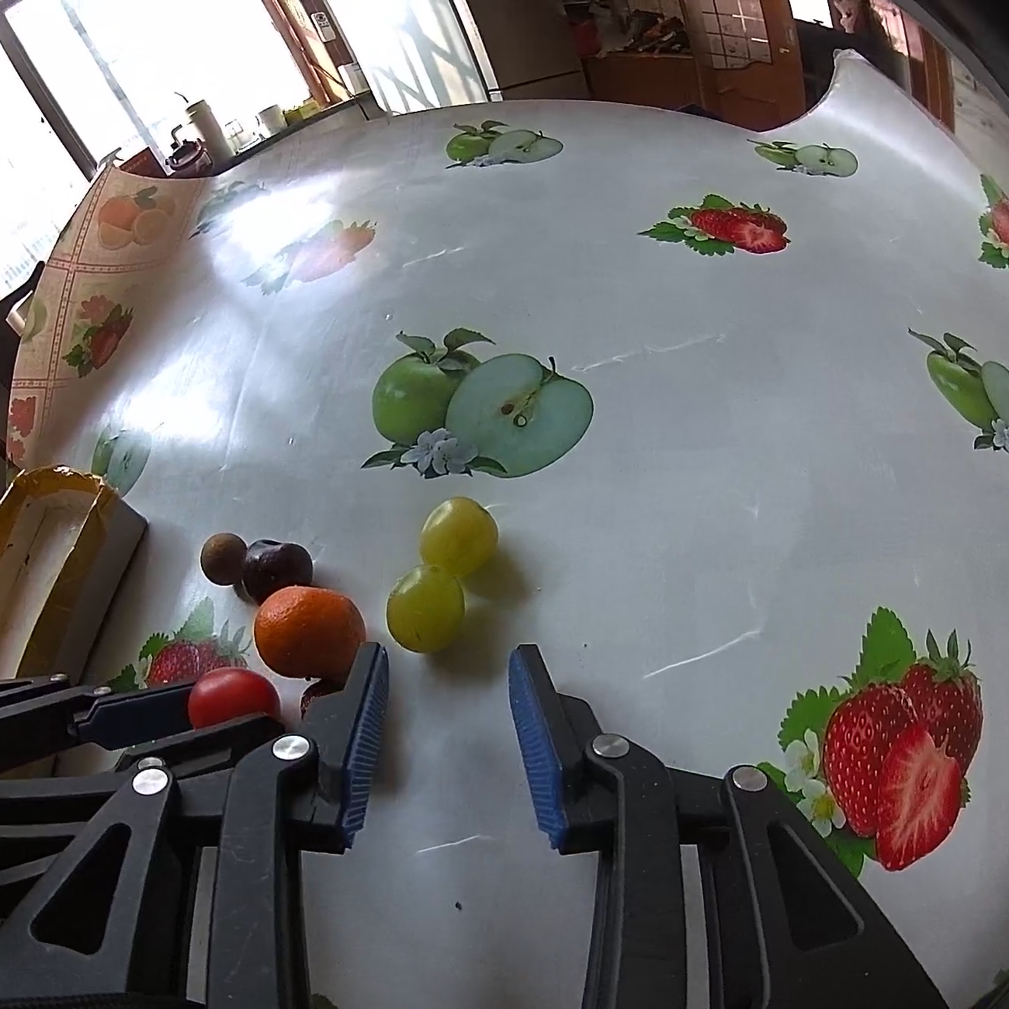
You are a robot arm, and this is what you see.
gripper aperture needed for the green grape located at <428, 601>? (in m) Answer in a sentence.
The span of the green grape located at <428, 601> from edge to edge is 0.023 m.
